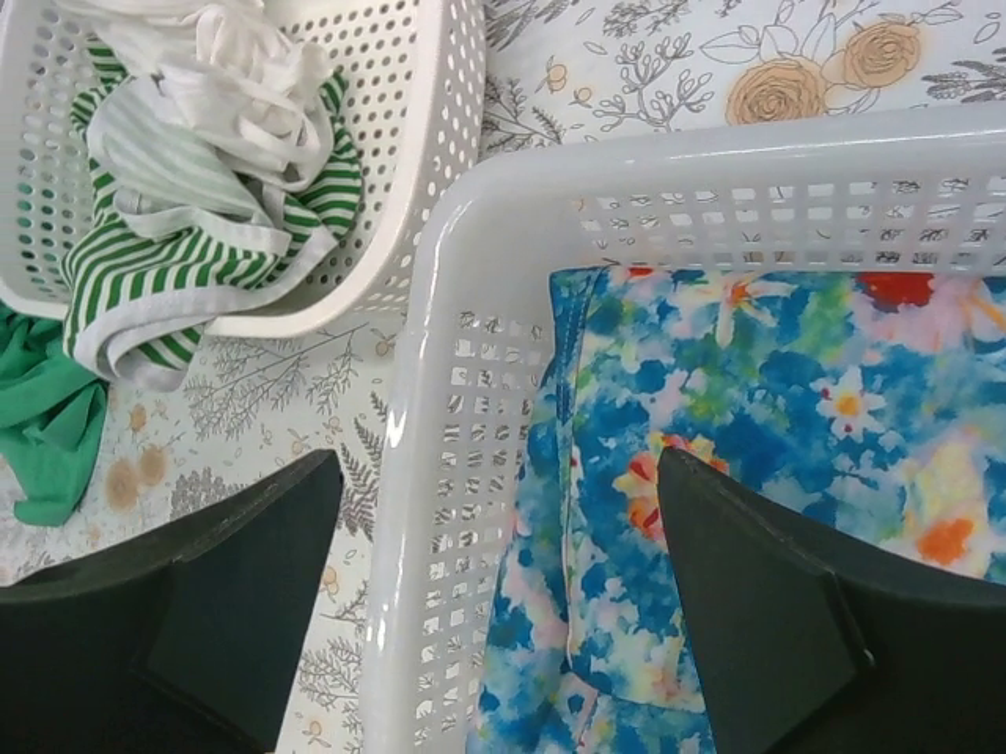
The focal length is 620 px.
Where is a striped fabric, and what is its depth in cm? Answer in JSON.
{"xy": [145, 294], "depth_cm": 27.8}
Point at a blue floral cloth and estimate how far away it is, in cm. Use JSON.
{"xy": [846, 393], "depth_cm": 18.5}
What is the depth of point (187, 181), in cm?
29.7
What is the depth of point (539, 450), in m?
0.243
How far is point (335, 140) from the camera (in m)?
0.357
